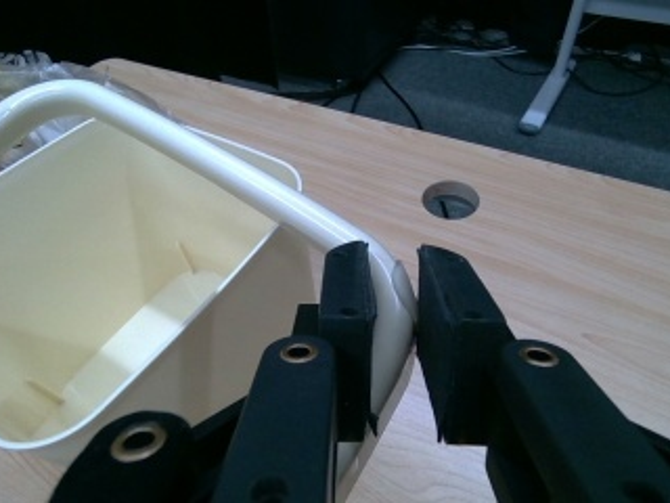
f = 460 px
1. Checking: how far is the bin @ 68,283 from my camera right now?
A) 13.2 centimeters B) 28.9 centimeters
B
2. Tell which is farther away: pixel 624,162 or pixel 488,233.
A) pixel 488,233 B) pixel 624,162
B
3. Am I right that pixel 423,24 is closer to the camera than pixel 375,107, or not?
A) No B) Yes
A
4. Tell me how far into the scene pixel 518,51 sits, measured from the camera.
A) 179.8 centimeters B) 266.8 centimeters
A
